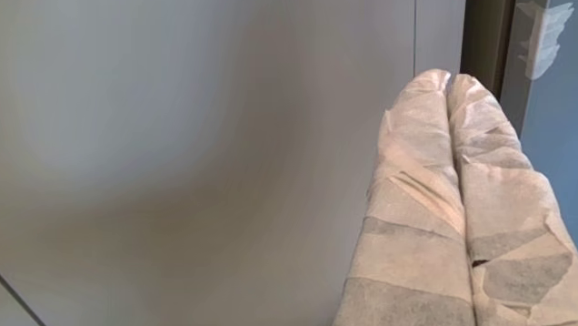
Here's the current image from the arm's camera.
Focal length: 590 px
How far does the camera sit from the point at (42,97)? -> 0.498 m
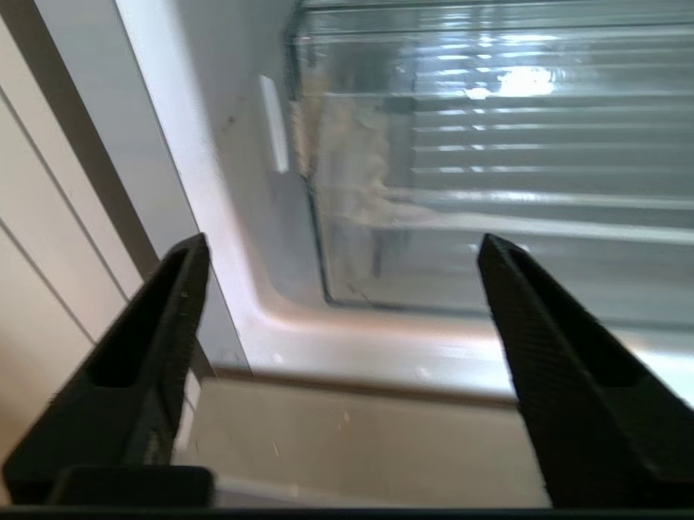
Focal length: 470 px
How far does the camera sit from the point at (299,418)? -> 0.271 m
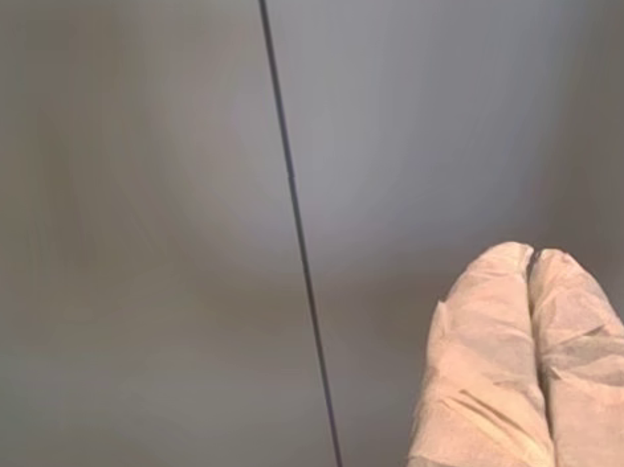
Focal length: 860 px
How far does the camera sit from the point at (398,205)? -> 0.683 m
